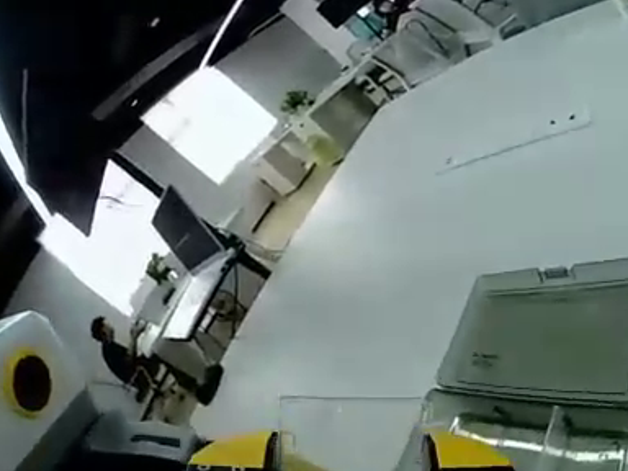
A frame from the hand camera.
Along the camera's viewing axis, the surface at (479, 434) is twenty-two centimetres out.
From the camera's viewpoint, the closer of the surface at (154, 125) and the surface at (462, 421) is the surface at (462, 421).
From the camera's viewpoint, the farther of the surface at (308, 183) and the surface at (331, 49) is the surface at (331, 49).
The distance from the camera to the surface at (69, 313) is three hundred twenty-five centimetres.
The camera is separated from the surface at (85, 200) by eighty-four centimetres.
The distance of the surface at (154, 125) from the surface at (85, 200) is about four hundred twelve centimetres.
